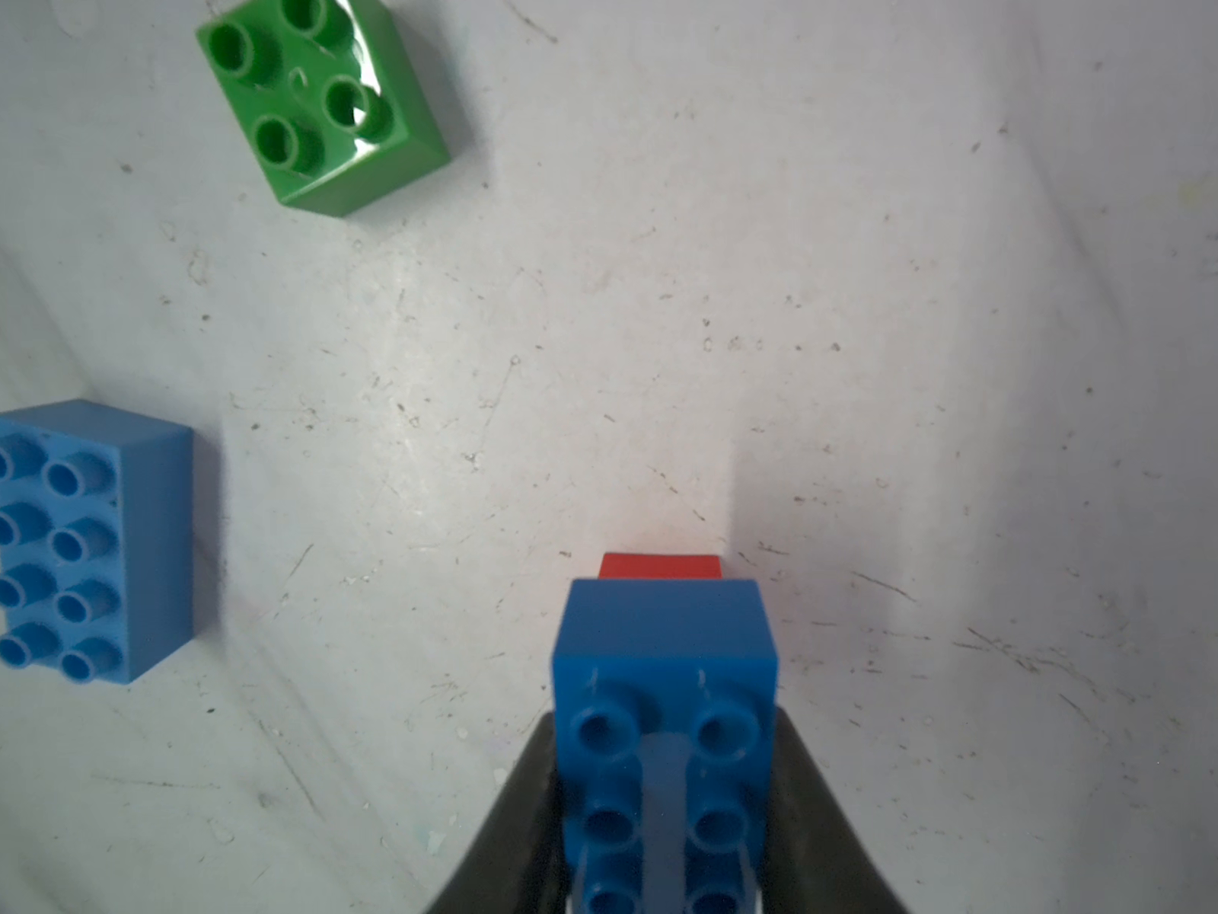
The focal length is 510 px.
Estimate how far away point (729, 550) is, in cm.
14.2
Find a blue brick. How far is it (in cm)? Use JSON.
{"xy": [90, 471], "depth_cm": 11.9}
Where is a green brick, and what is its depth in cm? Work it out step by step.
Position in the image: (307, 62)
Edges: (244, 133), (406, 54)
Size in pixels = sqrt((406 - 244)**2 + (133 - 54)**2) = 180 px
Real size ~ 3.5 cm
Distance = focal length * real size / size in pixels = 510 * 3.5 / 180 = 9.9 cm
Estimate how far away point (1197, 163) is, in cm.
11.5
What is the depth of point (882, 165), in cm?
11.7
